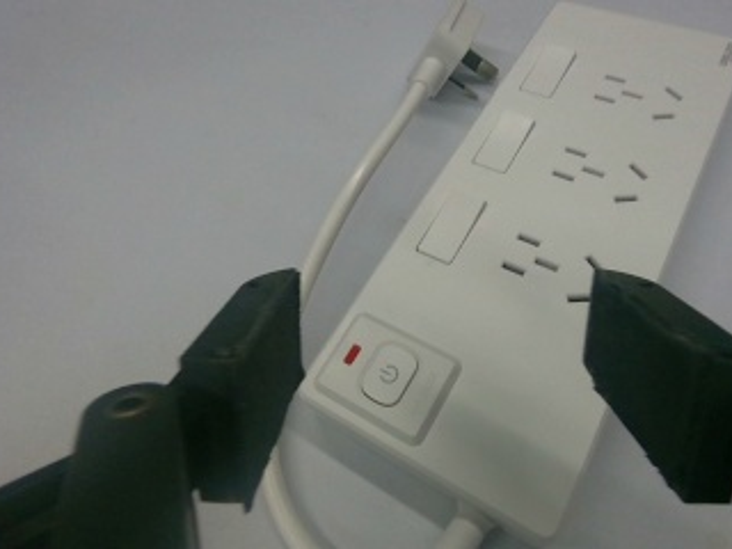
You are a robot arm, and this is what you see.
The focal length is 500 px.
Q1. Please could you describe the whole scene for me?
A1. A white power strip with three outlets, three rectangular switches and a power button lies on a plain pale surface. Its white cord runs alongside it to a plug near the top of the view. Dark gripper jaws are visible at the left and right edges.

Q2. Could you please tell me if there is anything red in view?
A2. Yes, there is a small red mark that looks like an indicator light.

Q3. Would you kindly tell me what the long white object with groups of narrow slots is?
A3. It is a power strip.

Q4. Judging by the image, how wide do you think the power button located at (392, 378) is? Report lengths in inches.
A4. 0.5

